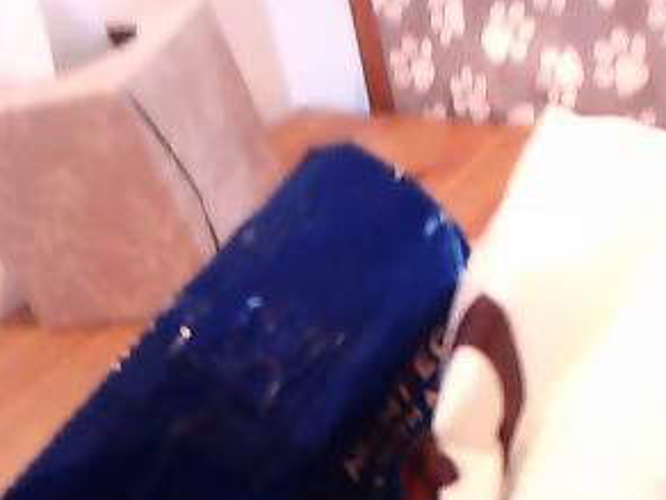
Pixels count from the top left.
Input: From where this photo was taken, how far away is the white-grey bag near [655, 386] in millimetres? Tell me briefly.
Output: Around 91 millimetres.
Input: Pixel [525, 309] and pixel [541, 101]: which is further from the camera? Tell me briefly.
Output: Looks like pixel [541, 101].
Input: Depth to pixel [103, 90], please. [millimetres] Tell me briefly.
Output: Roughly 452 millimetres.
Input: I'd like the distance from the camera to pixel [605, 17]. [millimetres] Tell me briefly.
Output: Approximately 504 millimetres.
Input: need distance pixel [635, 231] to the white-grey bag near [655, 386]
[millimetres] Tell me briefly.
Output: About 17 millimetres.
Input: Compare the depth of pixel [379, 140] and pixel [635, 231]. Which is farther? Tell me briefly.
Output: Pixel [379, 140] is the more distant one.
